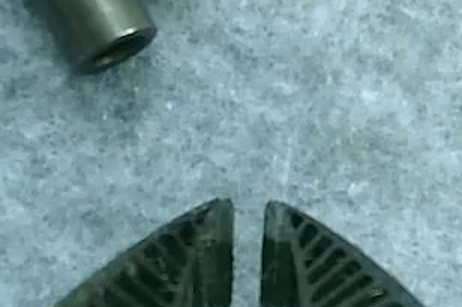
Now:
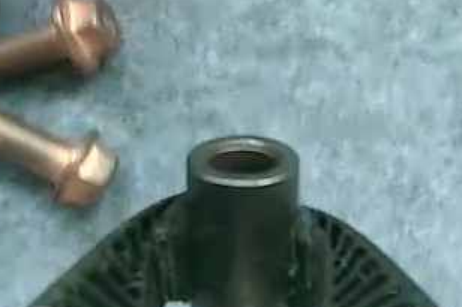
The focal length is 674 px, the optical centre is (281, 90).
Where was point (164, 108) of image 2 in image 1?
out of view
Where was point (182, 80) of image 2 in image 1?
out of view
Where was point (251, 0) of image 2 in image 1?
out of view
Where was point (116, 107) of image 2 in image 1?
out of view
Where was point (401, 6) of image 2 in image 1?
out of view
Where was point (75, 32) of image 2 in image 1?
out of view
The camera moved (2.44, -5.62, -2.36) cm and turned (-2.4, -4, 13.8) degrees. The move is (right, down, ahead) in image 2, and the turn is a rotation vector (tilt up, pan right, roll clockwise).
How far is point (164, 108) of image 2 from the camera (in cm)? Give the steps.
In image 1: out of view, so can't triangulate
Depth ~ 16.7 cm
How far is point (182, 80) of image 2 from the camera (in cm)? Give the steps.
In image 1: out of view, so can't triangulate
Depth ~ 16.7 cm
